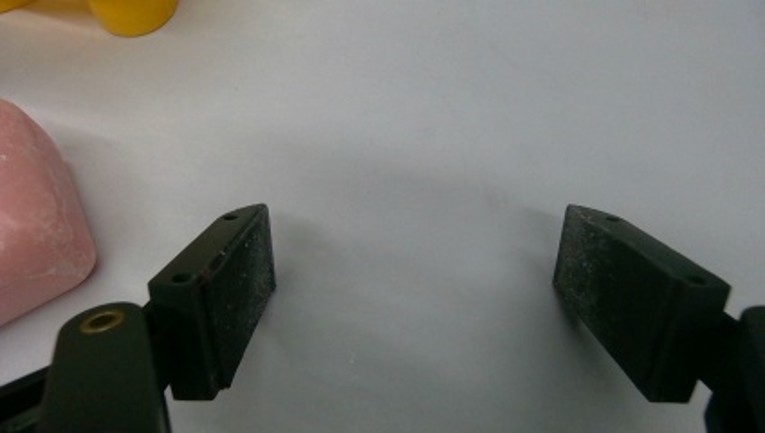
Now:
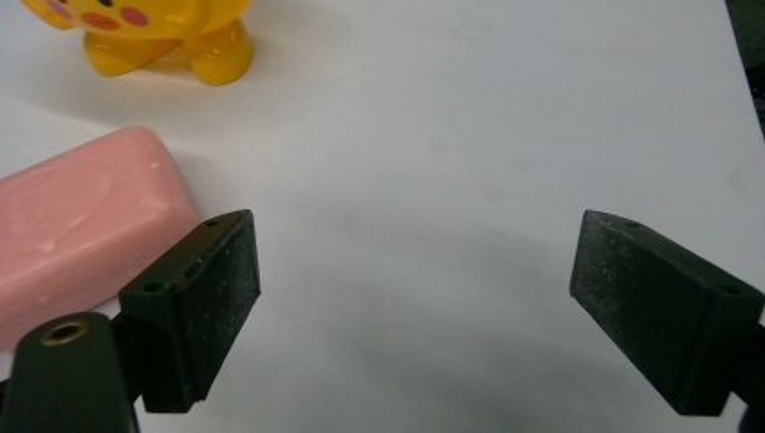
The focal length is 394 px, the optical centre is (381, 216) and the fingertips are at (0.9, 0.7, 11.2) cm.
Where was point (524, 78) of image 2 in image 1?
[529, 42]
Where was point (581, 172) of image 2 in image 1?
[601, 168]
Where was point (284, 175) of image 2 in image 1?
[214, 168]
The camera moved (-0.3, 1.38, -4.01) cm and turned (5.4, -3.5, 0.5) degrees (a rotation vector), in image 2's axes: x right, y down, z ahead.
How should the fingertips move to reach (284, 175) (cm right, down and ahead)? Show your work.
Same point in image 1: (214, 168)
Lens distortion: small
Corrected for the turn = (214, 168) rotated by (-5.4, 3.5, -0.5) degrees = (242, 207)
Parallax in x = 242 − 284 = -42 px
Pixels from centre = 242 − 381 = -139 px
Depth = (focal length × move right − pixels from centre × move ahead) ÷ parallax = (394 × (-0.3) − (-139) × (-4.01)) ÷ (-42) = (-118.2 − 557.39) ÷ (-42) = -675.59 ÷ (-42) = 16.1 cm
Right of the camera = (x − centre x) × depth ÷ focal length = (284 − 381) × 16.1 ÷ 394 = -4.0 cm
Down from the camera = (y − centre y) × depth ÷ focal length = (175 − 216) × 16.1 ÷ 394 = -1.7 cm
Offset = (right, down, depth) − fingertips = (-4.0, -1.7, 16.1) − (0.9, 0.7, 11.2) = (-4.9, -2.4, 4.9) cm
Between the fingers? no
